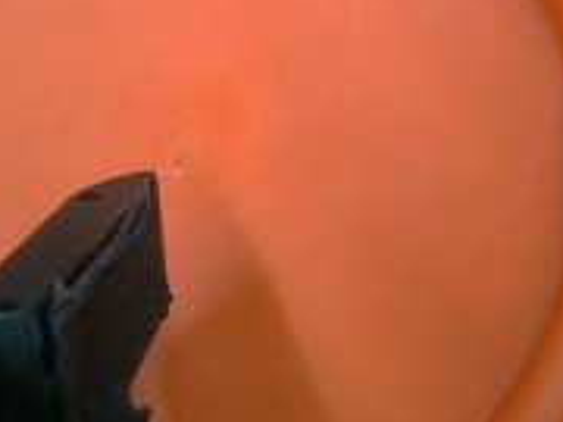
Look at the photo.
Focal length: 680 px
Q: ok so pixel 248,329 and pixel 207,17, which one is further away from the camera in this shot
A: Of pixel 248,329 and pixel 207,17, the one sitting further away is pixel 207,17.
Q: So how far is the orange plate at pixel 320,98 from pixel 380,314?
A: The direct distance between the orange plate at pixel 320,98 and pixel 380,314 works out to 0.036 meters.
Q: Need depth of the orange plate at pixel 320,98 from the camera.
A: In this image, the depth of the orange plate at pixel 320,98 is roughly 0.109 meters.
